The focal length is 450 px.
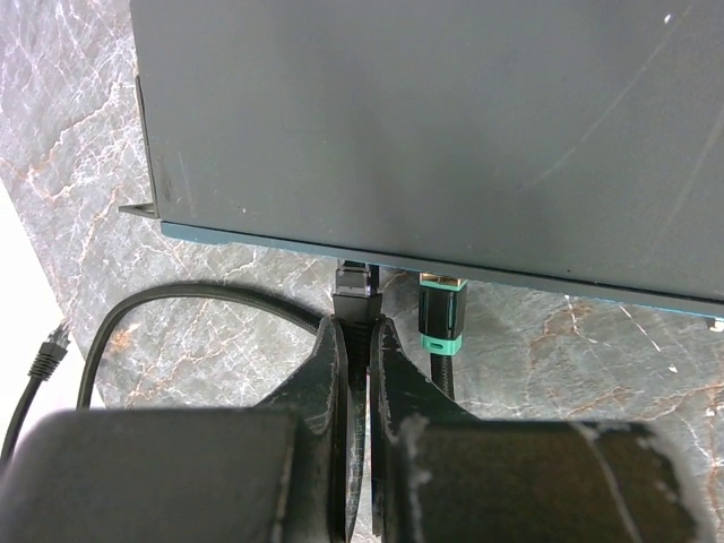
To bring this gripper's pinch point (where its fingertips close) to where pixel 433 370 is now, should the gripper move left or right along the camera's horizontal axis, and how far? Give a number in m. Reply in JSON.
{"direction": "right", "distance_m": 0.021}

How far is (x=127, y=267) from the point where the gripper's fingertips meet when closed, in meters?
0.14

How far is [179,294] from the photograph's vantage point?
204mm

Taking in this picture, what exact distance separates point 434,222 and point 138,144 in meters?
0.16

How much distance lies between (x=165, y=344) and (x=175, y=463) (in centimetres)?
21.3

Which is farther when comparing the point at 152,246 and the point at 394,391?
the point at 152,246

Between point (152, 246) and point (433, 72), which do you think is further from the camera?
point (152, 246)

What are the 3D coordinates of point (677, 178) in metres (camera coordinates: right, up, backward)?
(0.051, 0.016, -0.072)

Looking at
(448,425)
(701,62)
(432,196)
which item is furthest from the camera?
(432,196)

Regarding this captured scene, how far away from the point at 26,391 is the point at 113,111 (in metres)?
0.20

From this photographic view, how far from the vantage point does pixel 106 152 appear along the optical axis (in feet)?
0.67

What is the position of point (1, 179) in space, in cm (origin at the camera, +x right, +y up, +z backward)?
(-21.4, 5.5, -25.6)

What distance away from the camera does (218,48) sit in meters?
0.11

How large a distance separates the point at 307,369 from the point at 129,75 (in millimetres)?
161

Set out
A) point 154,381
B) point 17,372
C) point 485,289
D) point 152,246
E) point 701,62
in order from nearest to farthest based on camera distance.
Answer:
point 701,62
point 485,289
point 152,246
point 154,381
point 17,372

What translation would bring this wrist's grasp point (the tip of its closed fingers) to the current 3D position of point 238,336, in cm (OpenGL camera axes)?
(-5.6, -0.9, -4.7)

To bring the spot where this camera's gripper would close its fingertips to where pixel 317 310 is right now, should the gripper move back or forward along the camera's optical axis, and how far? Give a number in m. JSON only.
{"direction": "forward", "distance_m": 0.021}

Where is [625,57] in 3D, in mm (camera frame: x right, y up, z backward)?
(41, 35, -71)

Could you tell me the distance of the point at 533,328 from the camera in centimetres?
13.3

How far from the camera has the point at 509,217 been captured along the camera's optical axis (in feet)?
0.28

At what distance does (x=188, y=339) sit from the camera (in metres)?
0.21

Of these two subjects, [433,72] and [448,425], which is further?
[433,72]

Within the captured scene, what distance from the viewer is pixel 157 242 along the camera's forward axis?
0.20 metres

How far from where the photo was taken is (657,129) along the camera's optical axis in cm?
7.1

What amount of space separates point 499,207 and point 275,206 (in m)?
0.06

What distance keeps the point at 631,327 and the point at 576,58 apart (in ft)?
0.26

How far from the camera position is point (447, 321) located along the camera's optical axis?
0.12 m
